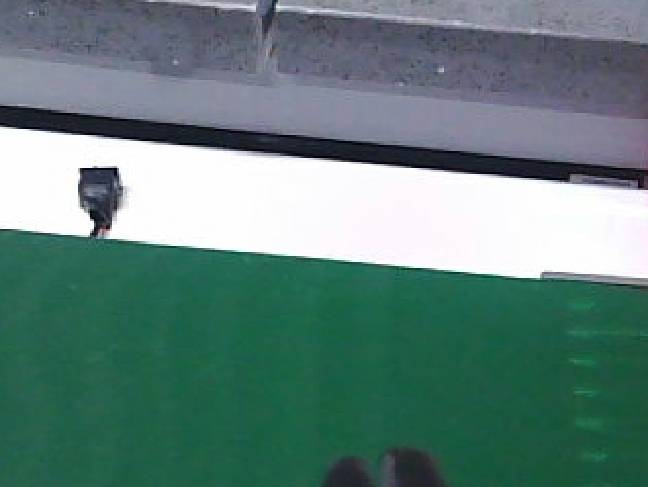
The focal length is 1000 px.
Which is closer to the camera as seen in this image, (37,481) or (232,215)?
(37,481)

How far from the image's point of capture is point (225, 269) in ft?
1.328

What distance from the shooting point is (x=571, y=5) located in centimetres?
53.7

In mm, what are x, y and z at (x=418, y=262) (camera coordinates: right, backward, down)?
(49, -517, 10)

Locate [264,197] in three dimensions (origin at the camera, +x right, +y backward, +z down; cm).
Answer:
(-3.3, -56.0, -2.5)

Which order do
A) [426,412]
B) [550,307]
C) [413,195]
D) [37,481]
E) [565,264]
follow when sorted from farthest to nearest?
[413,195] → [565,264] → [550,307] → [426,412] → [37,481]

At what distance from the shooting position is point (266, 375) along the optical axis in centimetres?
36.1

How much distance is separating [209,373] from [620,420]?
146mm

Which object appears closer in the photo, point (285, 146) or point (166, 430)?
point (166, 430)

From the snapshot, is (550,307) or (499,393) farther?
(550,307)

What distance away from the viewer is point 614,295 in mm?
393

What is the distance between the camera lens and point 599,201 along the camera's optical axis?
558 millimetres

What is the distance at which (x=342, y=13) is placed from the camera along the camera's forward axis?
526 mm

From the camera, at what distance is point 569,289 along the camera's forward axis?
0.395 meters

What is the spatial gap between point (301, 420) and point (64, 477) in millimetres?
79

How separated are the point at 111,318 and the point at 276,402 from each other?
76 mm

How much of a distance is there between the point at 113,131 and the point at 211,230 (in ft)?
0.380

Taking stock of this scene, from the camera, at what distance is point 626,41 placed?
0.507 m

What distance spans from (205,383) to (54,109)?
1.011 feet

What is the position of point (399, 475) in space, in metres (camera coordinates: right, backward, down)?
(0.008, -0.106, 0.025)

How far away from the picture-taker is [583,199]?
22.04 inches

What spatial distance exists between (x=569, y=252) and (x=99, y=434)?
0.280m

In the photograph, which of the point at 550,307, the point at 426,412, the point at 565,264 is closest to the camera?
the point at 426,412
